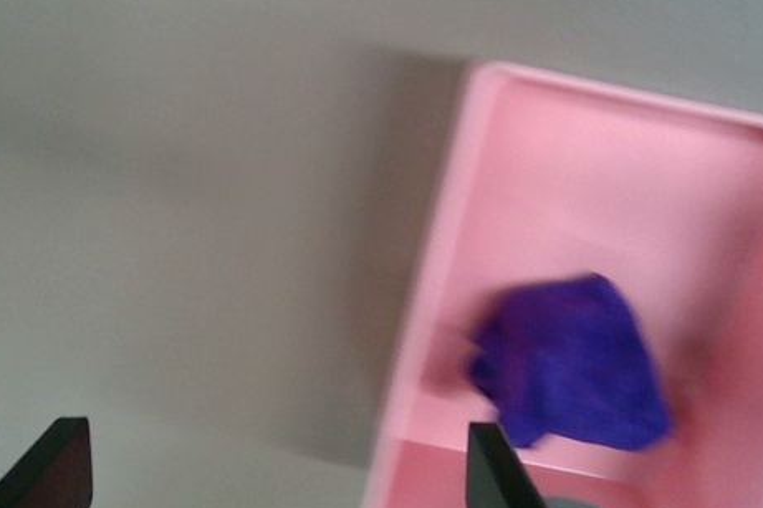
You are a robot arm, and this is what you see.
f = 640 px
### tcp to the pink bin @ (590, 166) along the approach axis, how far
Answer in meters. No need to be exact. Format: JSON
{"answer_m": 0.27}

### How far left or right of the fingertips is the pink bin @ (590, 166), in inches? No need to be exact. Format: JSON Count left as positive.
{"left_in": -7}

